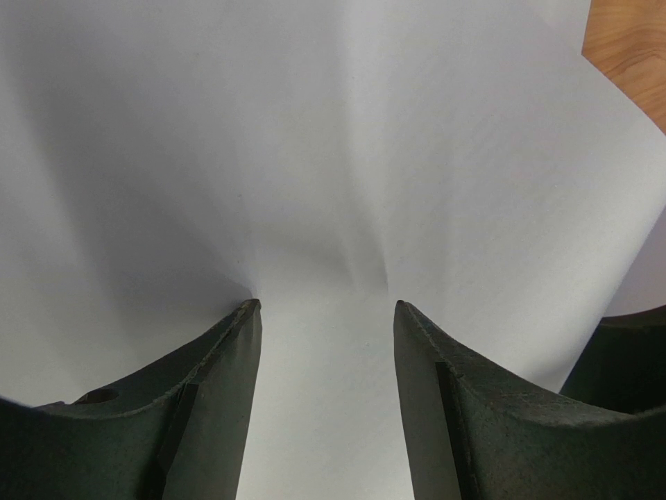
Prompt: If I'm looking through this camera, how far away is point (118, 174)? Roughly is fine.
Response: approximately 102 millimeters

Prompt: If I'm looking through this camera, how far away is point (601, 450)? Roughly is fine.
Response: approximately 42 millimeters

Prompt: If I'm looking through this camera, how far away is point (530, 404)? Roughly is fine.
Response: approximately 70 millimeters

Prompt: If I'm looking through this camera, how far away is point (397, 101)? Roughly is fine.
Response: approximately 146 millimeters

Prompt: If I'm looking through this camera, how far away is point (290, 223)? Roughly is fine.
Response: approximately 139 millimeters

